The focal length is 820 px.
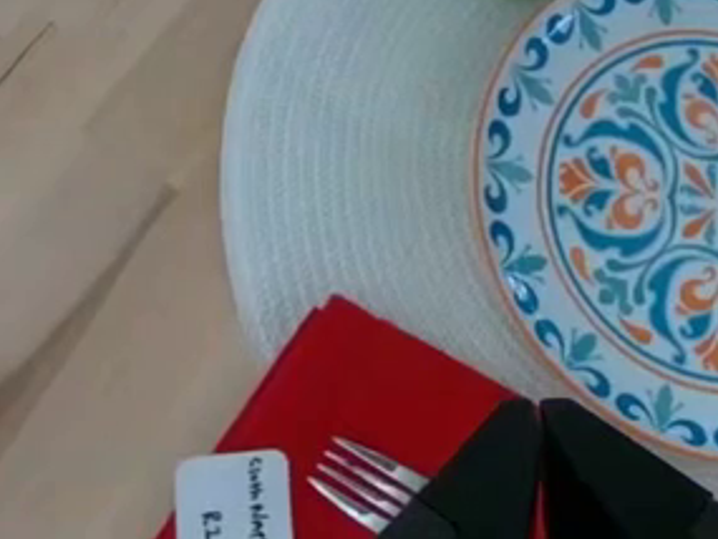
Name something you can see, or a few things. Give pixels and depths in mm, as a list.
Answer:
- fork [371,484]: 267 mm

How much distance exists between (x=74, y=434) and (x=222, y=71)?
0.140 meters

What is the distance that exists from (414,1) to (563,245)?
116 millimetres

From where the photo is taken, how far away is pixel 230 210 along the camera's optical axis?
11.87 inches

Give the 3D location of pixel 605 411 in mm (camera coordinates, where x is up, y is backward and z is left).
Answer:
(-49, -273, -86)

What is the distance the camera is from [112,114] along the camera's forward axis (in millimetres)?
311

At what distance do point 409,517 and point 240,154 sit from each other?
0.249 m

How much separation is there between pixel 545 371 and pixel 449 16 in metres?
0.147

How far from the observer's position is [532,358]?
290mm

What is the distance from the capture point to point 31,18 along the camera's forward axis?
31.9 cm

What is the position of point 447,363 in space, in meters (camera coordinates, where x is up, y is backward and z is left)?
(-0.033, -0.279, -0.031)

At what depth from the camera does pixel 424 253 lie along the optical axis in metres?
0.300

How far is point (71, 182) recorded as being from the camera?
0.994 feet

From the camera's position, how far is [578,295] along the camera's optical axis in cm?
29.1

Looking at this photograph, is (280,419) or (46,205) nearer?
(280,419)

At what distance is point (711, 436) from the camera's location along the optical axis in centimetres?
27.4

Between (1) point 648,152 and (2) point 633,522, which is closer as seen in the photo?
(2) point 633,522
